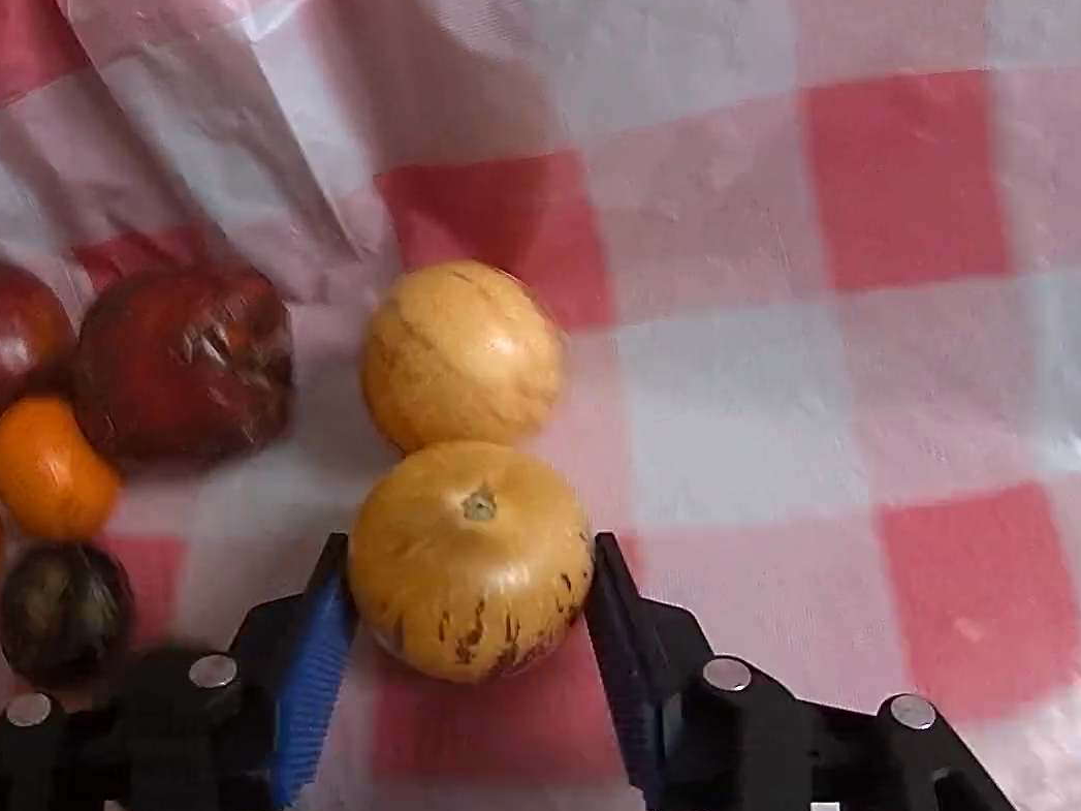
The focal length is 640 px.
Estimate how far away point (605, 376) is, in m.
0.160
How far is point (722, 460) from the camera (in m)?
0.141
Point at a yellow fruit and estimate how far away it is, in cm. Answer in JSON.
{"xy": [469, 565], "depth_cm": 9.6}
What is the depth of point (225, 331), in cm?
13.7
